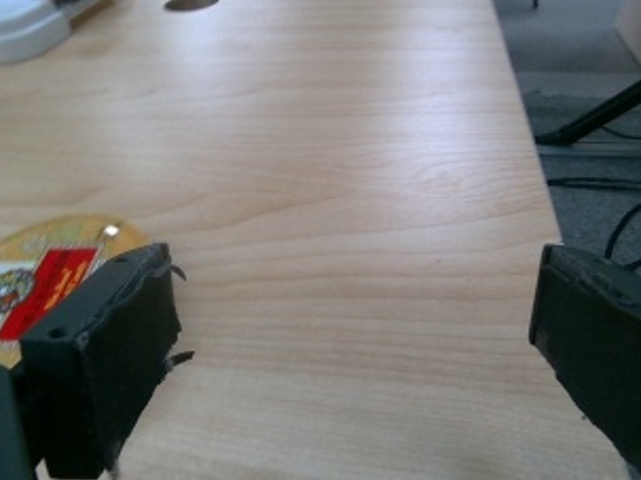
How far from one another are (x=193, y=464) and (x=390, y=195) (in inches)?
4.91

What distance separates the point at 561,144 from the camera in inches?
48.41

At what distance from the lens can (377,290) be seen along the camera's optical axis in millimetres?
159

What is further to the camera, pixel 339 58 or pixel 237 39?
pixel 237 39

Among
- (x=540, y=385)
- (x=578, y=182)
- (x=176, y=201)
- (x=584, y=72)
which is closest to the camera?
(x=540, y=385)

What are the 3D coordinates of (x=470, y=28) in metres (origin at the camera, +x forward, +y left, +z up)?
(0.314, -0.102, 0.144)

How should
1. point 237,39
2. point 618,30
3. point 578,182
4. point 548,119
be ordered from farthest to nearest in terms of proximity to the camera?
point 618,30
point 548,119
point 578,182
point 237,39

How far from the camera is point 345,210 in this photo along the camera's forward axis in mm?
190

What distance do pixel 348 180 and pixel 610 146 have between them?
128.1 centimetres

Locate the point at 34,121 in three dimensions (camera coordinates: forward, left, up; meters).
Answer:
(0.266, 0.168, 0.069)

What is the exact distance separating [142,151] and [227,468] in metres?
0.169

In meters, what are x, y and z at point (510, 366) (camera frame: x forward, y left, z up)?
(0.135, -0.056, -0.038)

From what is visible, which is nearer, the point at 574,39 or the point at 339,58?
the point at 339,58

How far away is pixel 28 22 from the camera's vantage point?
0.333 m

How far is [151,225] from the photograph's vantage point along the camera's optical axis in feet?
0.629

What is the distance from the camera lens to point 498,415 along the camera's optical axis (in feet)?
0.412

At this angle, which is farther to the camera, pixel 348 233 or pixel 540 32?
pixel 540 32

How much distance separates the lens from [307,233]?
0.595ft

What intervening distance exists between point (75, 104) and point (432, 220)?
0.230m

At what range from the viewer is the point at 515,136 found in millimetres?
220

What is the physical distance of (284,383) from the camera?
0.137m

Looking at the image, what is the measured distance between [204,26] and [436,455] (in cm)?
34.7
